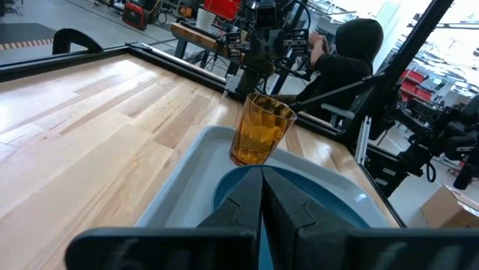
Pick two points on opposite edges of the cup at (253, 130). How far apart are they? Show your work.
True size ~ 8.0 cm
Edges: (238, 125), (280, 140)
Apparent size = sqrt((280 - 238)**2 + (140 - 125)**2) = 45 px
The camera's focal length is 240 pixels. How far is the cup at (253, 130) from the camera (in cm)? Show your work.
Distance = focal length * true size / apparent size = 240 * 8.0 / 45 = 42.7 cm
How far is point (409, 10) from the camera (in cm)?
437.1
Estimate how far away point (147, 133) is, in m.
0.41
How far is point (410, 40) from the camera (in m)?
0.64
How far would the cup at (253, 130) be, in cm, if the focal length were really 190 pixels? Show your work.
Distance = focal length * true size / apparent size = 190 * 8.0 / 45 = 33.8 cm
